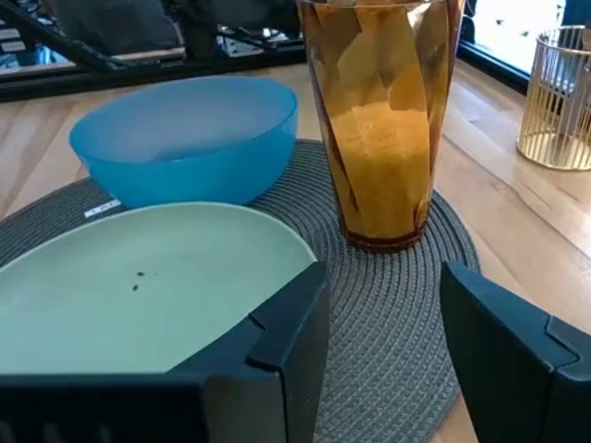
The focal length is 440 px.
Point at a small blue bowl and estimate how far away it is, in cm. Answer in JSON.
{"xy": [188, 142], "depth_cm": 42.9}
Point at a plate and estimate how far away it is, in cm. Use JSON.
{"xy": [111, 302], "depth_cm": 26.5}
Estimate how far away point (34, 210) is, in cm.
36.4
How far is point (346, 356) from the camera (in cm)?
23.0
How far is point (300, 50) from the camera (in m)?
0.713
